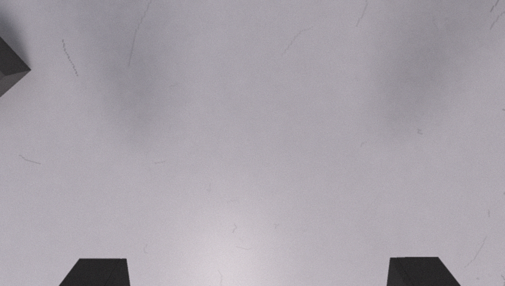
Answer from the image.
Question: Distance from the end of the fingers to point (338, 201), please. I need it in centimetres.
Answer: 6.3cm.

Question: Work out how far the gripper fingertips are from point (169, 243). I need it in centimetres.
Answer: 6.8cm.

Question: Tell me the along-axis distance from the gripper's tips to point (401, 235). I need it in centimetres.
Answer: 5.1cm.

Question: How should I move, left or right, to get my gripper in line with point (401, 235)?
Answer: Right.

